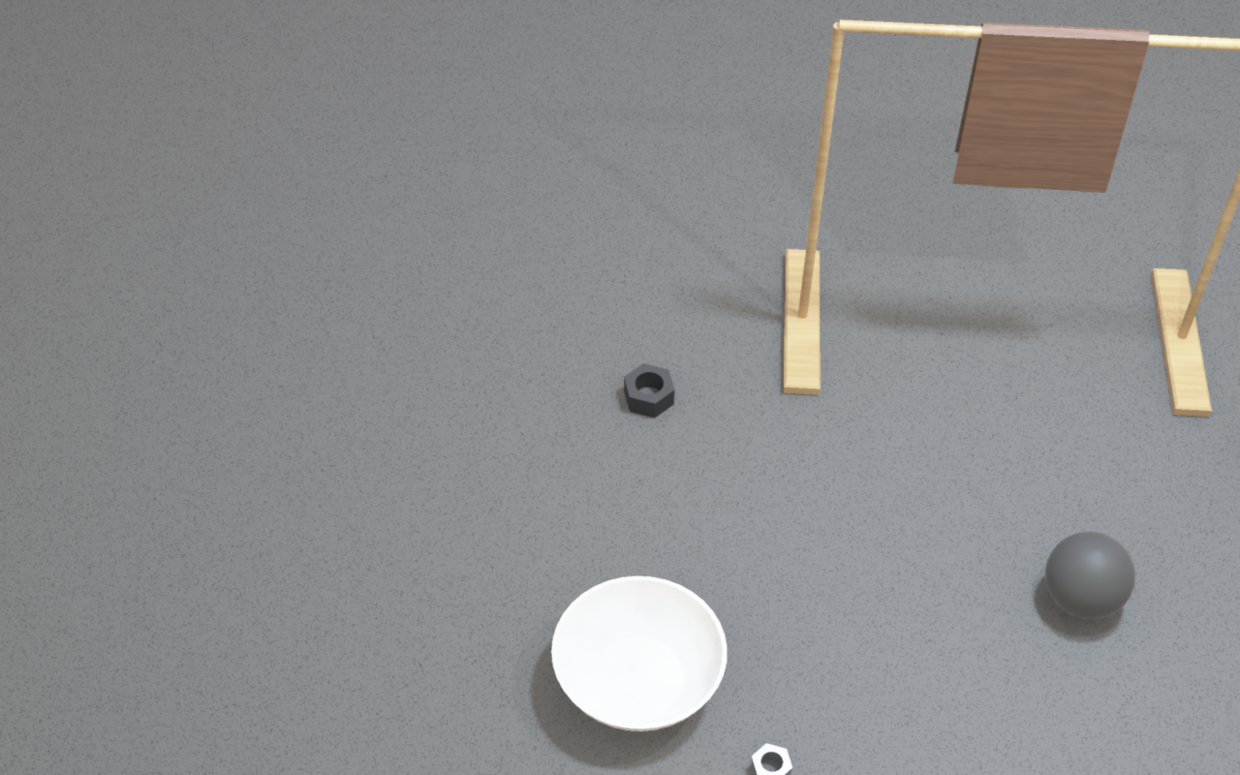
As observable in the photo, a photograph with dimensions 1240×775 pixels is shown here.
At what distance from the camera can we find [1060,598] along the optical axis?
1.362m

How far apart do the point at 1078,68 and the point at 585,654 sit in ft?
1.862

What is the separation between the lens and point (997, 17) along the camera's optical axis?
1839mm

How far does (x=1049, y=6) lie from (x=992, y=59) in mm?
572

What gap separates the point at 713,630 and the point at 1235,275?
62.3cm

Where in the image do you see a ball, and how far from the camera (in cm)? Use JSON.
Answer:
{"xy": [1090, 574], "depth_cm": 134.3}

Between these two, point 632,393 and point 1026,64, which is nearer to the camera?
point 1026,64

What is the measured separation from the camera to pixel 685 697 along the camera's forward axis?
133.5 centimetres

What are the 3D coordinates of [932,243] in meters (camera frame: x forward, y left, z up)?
(1.639, -0.284, 0.131)

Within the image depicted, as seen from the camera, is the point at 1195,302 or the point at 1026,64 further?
the point at 1195,302

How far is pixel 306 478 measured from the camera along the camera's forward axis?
147.0 cm

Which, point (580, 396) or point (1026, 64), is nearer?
point (1026, 64)

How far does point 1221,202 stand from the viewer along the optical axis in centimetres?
167.4

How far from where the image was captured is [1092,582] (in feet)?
4.403

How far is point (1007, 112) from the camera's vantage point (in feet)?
4.470

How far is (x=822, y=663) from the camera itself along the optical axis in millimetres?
1364

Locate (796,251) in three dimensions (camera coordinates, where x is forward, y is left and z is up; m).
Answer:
(1.616, -0.158, 0.122)

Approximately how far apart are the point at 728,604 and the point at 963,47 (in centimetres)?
70.6
